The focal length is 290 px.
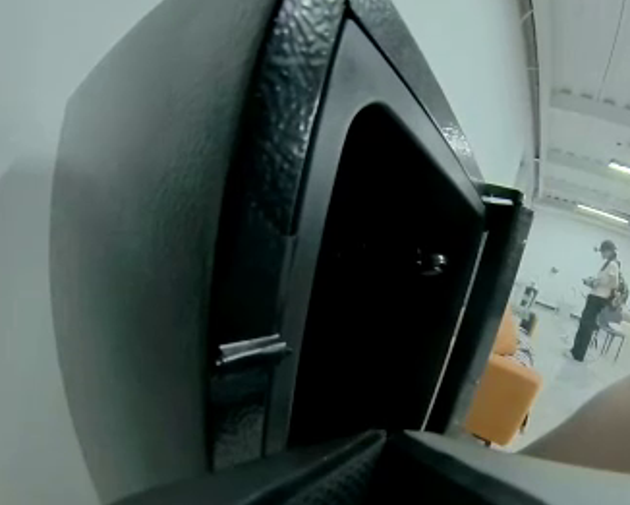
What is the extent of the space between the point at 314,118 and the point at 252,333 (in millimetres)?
57

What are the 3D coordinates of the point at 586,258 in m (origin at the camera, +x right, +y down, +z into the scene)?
(4.481, -0.055, 3.567)

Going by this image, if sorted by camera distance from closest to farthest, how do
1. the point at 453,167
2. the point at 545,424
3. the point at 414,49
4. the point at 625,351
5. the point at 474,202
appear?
the point at 414,49, the point at 453,167, the point at 474,202, the point at 545,424, the point at 625,351

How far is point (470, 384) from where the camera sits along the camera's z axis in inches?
13.79

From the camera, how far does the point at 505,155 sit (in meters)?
2.091

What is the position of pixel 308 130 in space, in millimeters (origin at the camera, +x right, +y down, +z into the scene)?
(-2, -30, 72)

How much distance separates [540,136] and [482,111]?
2487mm

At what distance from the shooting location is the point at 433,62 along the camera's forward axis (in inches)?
34.05

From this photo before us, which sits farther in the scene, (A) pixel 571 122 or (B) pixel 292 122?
(A) pixel 571 122

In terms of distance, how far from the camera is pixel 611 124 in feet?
6.082

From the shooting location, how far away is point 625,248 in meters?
3.352

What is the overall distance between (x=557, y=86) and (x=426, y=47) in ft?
8.375

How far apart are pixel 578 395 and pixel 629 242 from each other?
3913 millimetres

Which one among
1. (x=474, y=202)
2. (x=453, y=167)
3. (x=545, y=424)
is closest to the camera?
(x=453, y=167)

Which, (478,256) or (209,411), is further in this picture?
(478,256)

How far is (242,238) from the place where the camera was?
6.9 centimetres

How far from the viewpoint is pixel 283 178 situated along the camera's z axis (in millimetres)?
72

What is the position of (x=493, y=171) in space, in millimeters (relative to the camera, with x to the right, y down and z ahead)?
(1323, -667, 1938)

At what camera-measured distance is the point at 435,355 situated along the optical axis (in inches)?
14.64

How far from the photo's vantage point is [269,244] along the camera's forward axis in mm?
73

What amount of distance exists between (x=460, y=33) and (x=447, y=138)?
3.976ft

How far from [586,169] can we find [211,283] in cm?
497.3

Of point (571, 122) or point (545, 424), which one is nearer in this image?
point (545, 424)
